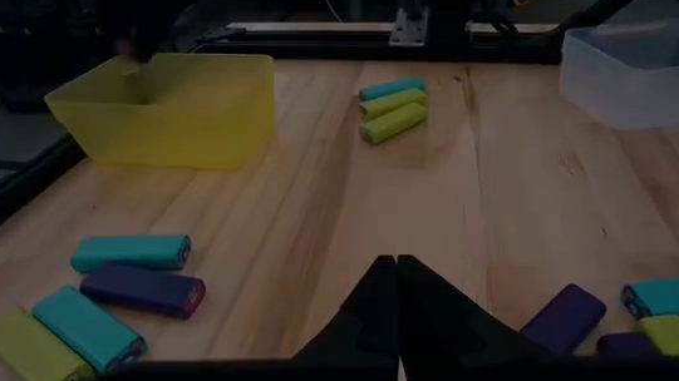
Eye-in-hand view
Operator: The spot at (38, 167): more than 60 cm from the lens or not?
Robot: no
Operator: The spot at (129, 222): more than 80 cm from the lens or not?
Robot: no
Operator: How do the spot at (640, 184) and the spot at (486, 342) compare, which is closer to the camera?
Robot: the spot at (486, 342)
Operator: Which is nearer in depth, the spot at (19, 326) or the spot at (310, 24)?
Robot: the spot at (19, 326)
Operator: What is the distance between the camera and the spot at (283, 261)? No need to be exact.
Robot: 29 cm
